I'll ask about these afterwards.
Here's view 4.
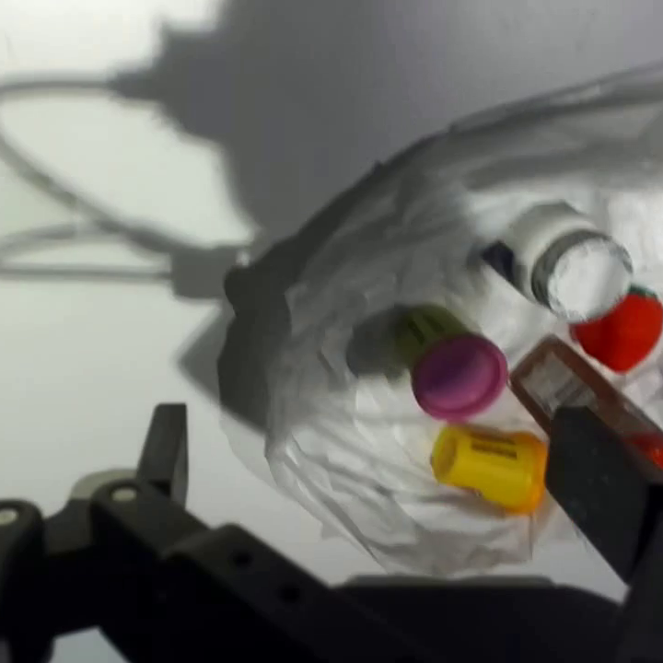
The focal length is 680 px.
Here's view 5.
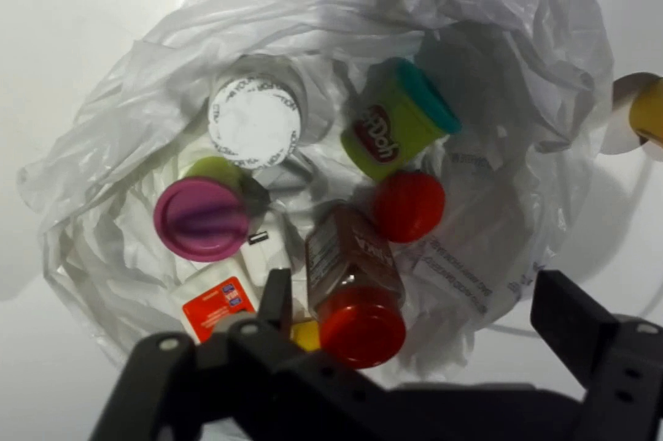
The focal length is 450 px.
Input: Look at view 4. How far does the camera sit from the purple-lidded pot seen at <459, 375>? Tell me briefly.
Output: Looks like 35.7 centimeters.
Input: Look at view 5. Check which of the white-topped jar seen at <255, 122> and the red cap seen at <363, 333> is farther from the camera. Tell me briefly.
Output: The red cap is more distant.
